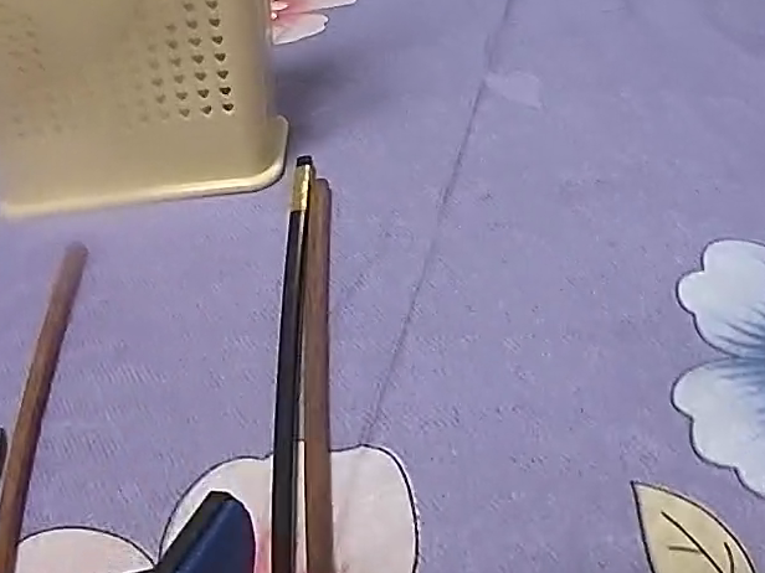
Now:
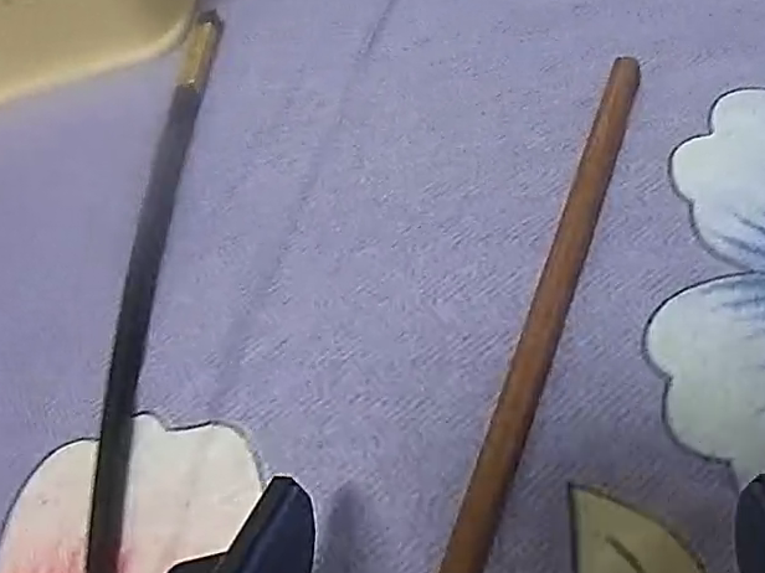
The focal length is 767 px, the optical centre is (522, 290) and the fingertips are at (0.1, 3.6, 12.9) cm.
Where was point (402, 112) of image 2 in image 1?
[478, 248]
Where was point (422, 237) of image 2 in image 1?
[507, 332]
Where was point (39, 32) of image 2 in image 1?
[162, 150]
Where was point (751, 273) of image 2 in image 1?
[739, 358]
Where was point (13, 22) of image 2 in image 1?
[143, 137]
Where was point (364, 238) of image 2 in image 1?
[463, 331]
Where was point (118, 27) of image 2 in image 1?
[235, 158]
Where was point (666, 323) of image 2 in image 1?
[685, 386]
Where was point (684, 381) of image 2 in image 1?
[702, 421]
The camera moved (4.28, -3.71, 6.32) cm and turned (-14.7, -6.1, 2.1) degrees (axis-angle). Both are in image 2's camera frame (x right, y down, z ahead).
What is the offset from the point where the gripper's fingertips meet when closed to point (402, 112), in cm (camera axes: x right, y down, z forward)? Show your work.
Match in image 1: (478, 248)
Lens distortion: small
Corrected for the turn = (478, 248) rotated by (14.7, 6.1, -2.1) degrees = (555, 43)
Disparity in x = 555 - 402 = 153 px
Pixels from centre = 555 - 522 = 33 px
Depth = (focal length * move right - pixels from centre * move ahead) / disparity = (767 * 4.28 - 33 * 6.32) / 153 = (3282.76 - 208.56) / 153 = 3074.2 / 153 = 20.1 cm
Right of the camera = (x - centre x) * depth / focal length = (402 - 522) * 20.1 / 767 = -3.1 cm
Down from the camera = (y - centre y) * depth / focal length = (112 - 290) * 20.1 / 767 = -4.7 cm
Offset = (right, down, depth) - fingertips = (-3.1, -4.7, 20.1) - (0.1, 3.6, 12.9) = (-3.2, -8.3, 7.2) cm
Would the fingertips close on that exact spot? no
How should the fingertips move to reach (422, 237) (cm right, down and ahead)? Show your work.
Match in image 1: (507, 332)
Lens distortion: small
Corrected for the turn = (507, 332) rotated by (14.7, 6.1, -2.1) degrees = (588, 132)
Disparity in x = 588 - 422 = 166 px
Pixels from centre = 588 - 522 = 66 px
Depth = (focal length * move right - pixels from centre * move ahead) / disparity = (767 * 4.28 - 66 * 6.32) / 166 = (3282.76 - 417.12) / 166 = 2865.64 / 166 = 17.3 cm
Right of the camera = (x - centre x) * depth / focal length = (422 - 522) * 17.3 / 767 = -2.3 cm
Down from the camera = (y - centre y) * depth / focal length = (237 - 290) * 17.3 / 767 = -1.2 cm
Offset = (right, down, depth) - fingertips = (-2.3, -1.2, 17.3) - (0.1, 3.6, 12.9) = (-2.4, -4.8, 4.4) cm
Would the fingertips close on that exact spot? no
